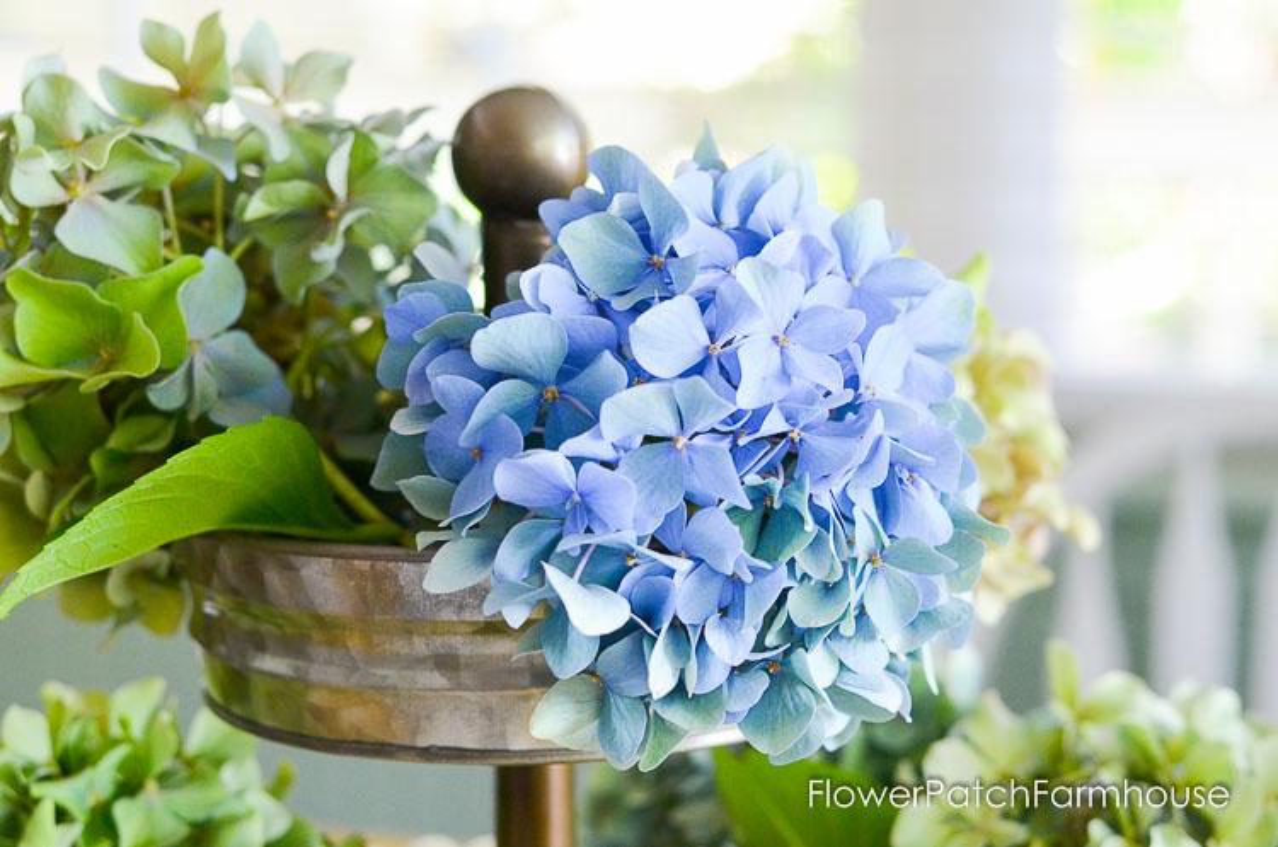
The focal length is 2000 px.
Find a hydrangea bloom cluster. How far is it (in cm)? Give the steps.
Location: (699, 457)
Endpoints: (546, 207), (909, 713)
Apparent span = √((909 - 546)² + (713 - 207)²) = 623 px
Physical span ≈ 18.8 cm
Depth = focal length × physical span / apparent span = 2000 × 18.8 / 623 = 60.4 cm
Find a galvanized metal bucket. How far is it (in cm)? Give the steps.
Location: (362, 653)
Endpoints: (178, 556), (730, 740)
Apparent span = √((730 - 178)² + (740 - 556)²) = 582 px
Physical span ≈ 18.8 cm
Depth = focal length × physical span / apparent span = 2000 × 18.8 / 582 = 64.6 cm
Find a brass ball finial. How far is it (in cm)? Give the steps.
Location: (518, 152)
Endpoints: (457, 183), (580, 120)
Apparent span = √((580 - 457)² + (183 - 120)²) = 138 px
Physical span ≈ 4.8 cm
Depth = focal length × physical span / apparent span = 2000 × 4.8 / 138 = 69.6 cm
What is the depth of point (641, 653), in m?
0.599
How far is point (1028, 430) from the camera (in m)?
0.828
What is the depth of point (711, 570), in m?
0.594
